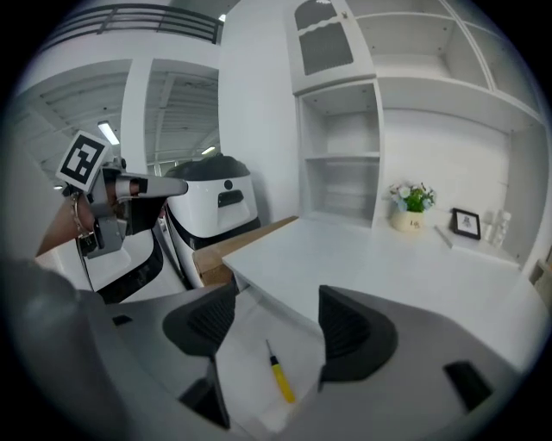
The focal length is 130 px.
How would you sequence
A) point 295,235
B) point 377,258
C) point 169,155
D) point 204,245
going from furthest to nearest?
point 169,155 > point 204,245 > point 295,235 > point 377,258

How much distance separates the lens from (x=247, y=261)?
29.3 centimetres

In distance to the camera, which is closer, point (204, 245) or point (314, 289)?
point (314, 289)

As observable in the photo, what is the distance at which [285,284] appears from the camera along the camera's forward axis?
0.732 ft

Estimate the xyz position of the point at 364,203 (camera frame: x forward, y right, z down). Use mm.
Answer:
(563, 424, -85)

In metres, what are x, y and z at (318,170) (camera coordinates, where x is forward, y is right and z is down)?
(0.555, 0.188, -0.233)

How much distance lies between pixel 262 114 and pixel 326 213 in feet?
2.722

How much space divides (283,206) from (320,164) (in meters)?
0.433

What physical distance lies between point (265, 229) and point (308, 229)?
0.270 metres

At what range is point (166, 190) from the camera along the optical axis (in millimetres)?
148

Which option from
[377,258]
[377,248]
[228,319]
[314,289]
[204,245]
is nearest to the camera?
[228,319]

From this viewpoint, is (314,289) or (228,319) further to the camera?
(314,289)

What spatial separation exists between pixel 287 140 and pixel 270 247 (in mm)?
697

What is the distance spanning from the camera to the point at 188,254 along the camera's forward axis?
2.160 ft

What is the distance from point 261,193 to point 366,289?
0.964 meters

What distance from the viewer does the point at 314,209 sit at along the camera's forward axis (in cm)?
58.7

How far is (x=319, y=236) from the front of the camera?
386 millimetres

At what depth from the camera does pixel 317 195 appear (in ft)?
1.932

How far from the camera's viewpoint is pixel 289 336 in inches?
10.62

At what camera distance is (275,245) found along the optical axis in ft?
1.174

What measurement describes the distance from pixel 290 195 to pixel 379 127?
636 mm

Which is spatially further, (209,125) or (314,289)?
(209,125)

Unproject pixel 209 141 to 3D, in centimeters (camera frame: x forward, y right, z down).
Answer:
(384.3, -238.9, -279.4)
